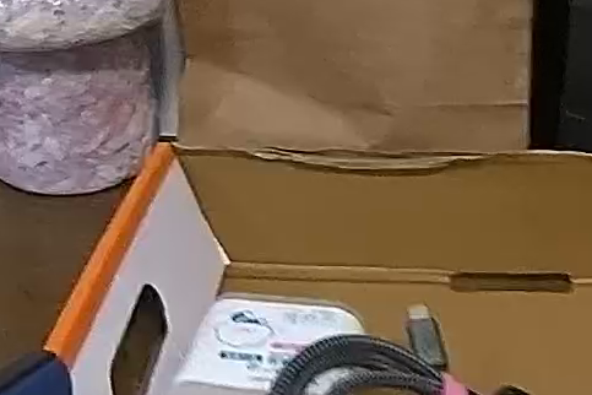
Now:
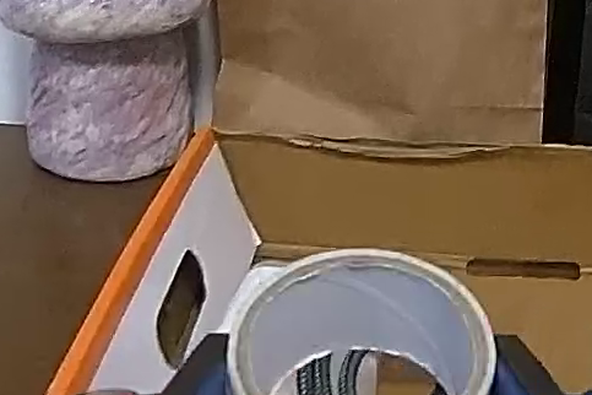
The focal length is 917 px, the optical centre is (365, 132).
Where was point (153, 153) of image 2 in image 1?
[116, 163]
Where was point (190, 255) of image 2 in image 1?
[148, 289]
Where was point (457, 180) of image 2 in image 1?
[437, 192]
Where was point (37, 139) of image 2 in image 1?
out of view
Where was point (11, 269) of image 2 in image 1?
out of view
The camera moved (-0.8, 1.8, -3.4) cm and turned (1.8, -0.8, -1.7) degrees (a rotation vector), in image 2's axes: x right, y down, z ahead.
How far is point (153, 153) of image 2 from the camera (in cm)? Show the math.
In image 1: (116, 163)
Lens distortion: too large to triangulate
Depth by eye ≈ 56.0 cm
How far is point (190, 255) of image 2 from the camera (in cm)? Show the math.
In image 1: (148, 289)
Lens distortion: too large to triangulate
Depth by eye ≈ 38.1 cm
